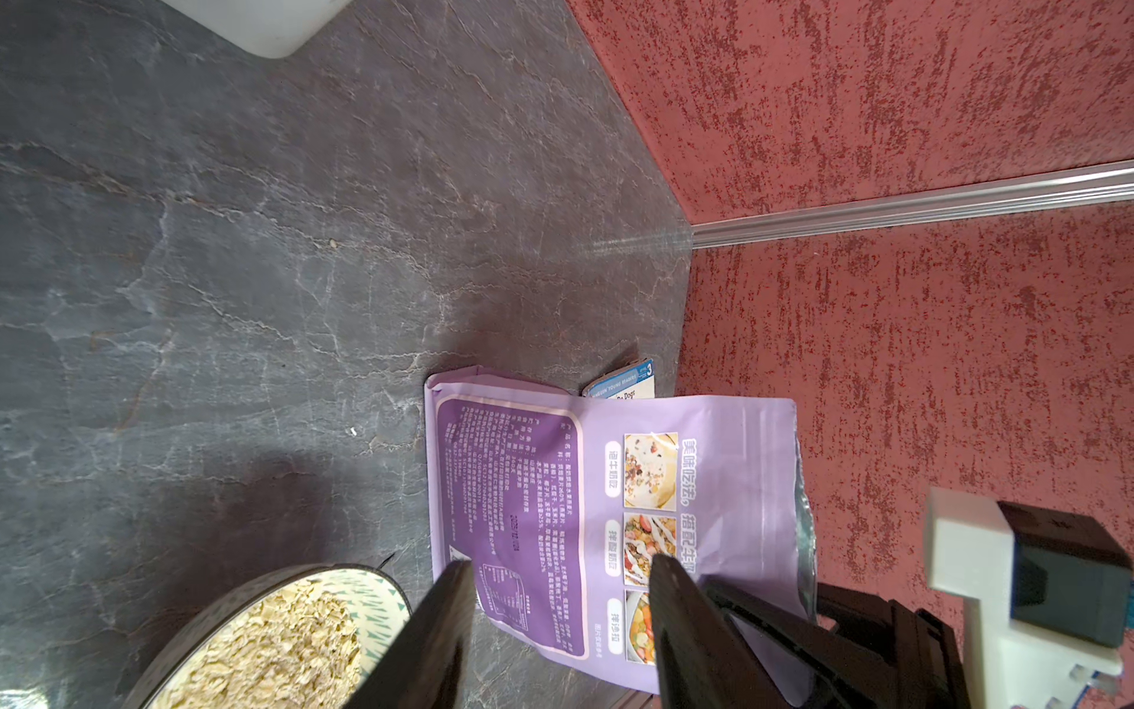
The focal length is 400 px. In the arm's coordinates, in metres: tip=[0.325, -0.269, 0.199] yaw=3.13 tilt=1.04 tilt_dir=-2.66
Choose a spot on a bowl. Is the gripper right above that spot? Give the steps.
Bowl: at (368, 592)
Going straight down, the gripper lands at: (251, 451)
Offset right in the picture ~ 0.029 m
Offset up in the picture ~ -0.066 m
Picture right, in the arm's axes = (cos(yaw), sin(yaw)) = (cos(3.13), sin(3.13)) = (-1.000, 0.012)
Picture up, in the arm's axes = (-sin(yaw), cos(yaw)) = (-0.012, -1.000)
Move = offset right * picture right + offset up * picture up = 0.029 * (-1.000, 0.012) + (-0.066) * (-0.012, -1.000) = (-0.028, 0.066) m
Target = tip + move = (0.325, -0.269) + (-0.028, 0.066) = (0.297, -0.203) m
Distance to move = sqrt((-0.028)**2 + 0.066**2) = 0.072 m
Lined up (within 0.02 m)? 0.072 >= 0.02, so no
